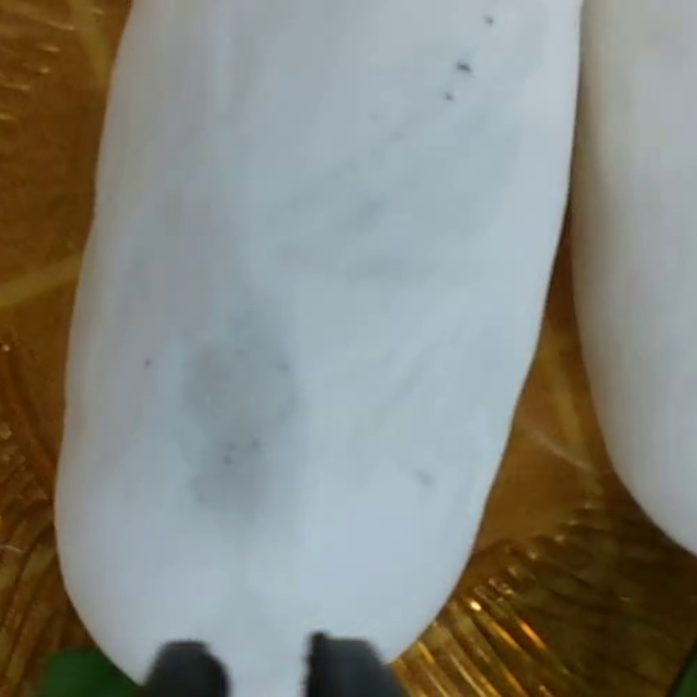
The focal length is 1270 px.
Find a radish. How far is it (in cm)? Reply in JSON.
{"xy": [336, 167], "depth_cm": 12.8}
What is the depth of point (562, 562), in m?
0.20
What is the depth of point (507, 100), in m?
0.13
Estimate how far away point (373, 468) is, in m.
0.13
